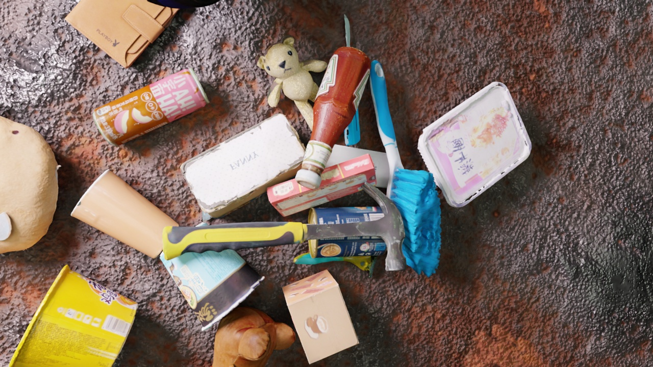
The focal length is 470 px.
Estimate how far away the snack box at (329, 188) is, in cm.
67.7
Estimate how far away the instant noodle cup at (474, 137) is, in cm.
72.7
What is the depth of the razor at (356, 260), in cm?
72.5
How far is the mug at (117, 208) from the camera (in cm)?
64.9
